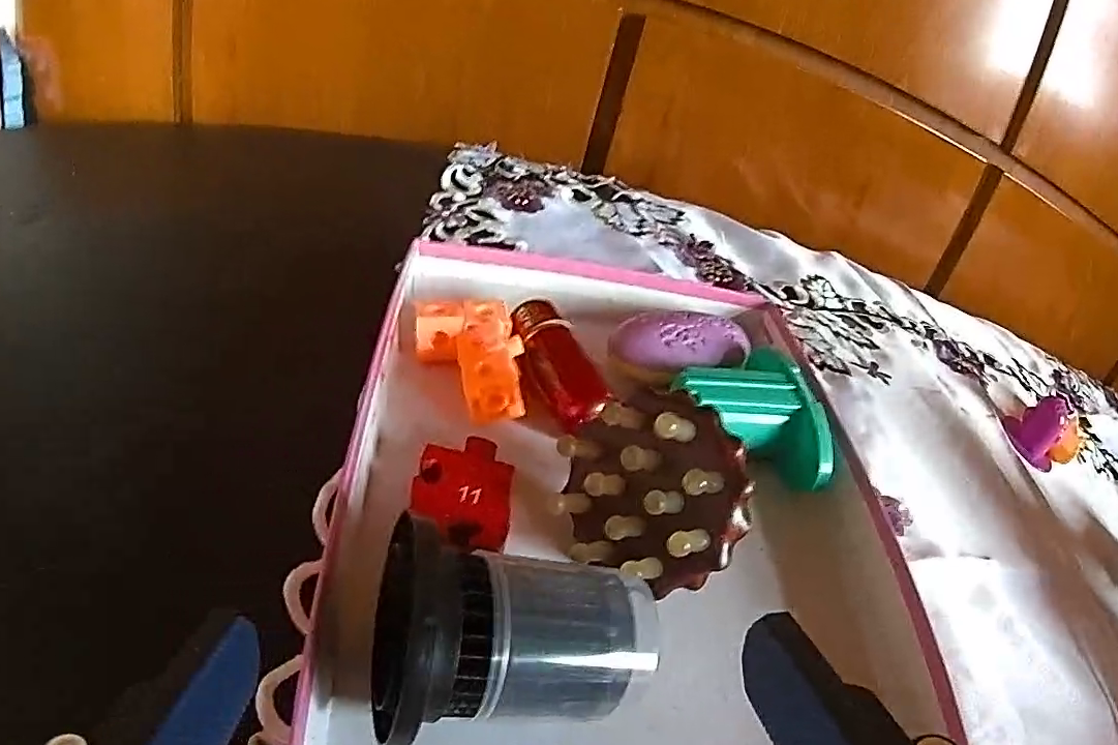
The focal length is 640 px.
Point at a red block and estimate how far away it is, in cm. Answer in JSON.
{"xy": [460, 489], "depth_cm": 20.1}
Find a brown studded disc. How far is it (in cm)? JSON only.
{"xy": [656, 495], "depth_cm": 17.6}
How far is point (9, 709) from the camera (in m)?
0.13
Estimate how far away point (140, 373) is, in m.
0.24
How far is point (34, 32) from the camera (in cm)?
42.8
